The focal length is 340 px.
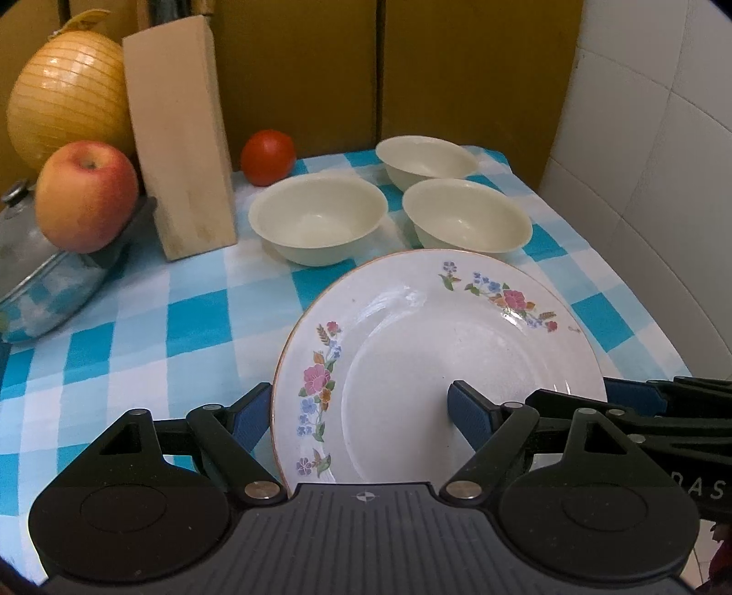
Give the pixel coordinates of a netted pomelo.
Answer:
(60, 99)

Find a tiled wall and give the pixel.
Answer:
[650,183]

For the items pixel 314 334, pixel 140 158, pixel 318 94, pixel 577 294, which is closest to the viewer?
pixel 314 334

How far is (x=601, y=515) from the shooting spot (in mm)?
44

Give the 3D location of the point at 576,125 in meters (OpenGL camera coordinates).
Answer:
(0.382, 0.334, -0.459)

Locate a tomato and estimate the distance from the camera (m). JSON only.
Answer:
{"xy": [268, 156], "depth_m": 0.339}

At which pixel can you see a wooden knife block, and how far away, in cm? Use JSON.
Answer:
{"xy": [176, 137], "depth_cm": 22.3}

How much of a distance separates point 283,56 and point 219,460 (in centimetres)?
41.6

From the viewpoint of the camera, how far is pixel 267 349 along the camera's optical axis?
0.753 ft

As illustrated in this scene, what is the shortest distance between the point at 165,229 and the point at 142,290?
0.193 ft

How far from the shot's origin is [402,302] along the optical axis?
0.179 metres

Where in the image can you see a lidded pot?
(41, 284)

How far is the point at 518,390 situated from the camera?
0.525 ft

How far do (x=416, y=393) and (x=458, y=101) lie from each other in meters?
0.444

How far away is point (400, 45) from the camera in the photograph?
335 millimetres

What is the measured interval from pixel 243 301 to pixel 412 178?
0.198 meters

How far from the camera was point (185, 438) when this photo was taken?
0.277 ft

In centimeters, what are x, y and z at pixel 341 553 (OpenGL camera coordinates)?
(-0.3, -3.8, -4.5)

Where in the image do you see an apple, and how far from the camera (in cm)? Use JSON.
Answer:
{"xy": [85, 195], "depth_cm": 14.8}

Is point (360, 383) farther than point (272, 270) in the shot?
No

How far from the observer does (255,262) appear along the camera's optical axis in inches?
11.27

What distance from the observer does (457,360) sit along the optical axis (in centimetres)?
17.0

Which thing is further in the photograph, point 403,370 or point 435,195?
point 435,195
